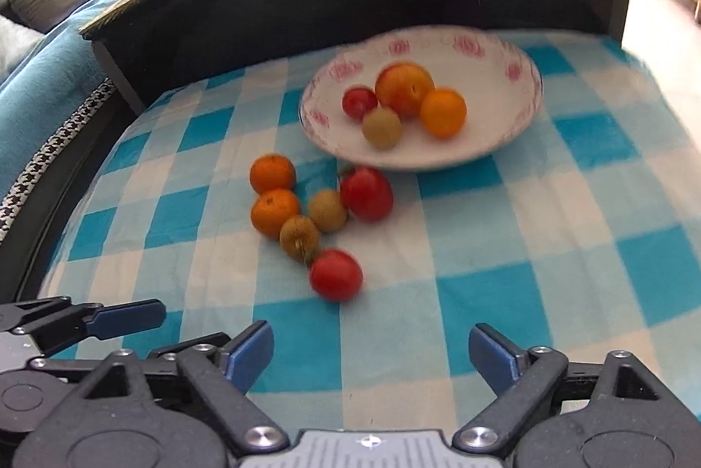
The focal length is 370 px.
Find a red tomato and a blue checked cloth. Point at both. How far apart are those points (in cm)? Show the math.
Red tomato: at (335, 272), depth: about 19.5 cm
Blue checked cloth: at (592, 236), depth: about 18.9 cm
Gap in the image plane: about 15.1 cm
Depth gap = 19.5 - 18.9 = 0.6 cm
Straight-line distance = sqrt(gap in the image plane^2 + depth gap^2) = sqrt(15.1^2 + 0.6^2) = 15.1 cm
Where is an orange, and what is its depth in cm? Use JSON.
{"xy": [444, 109], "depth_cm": 22.9}
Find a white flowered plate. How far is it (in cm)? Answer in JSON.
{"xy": [499, 83], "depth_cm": 26.0}
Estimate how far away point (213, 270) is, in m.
0.238
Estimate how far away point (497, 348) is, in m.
0.099
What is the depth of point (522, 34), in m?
0.313
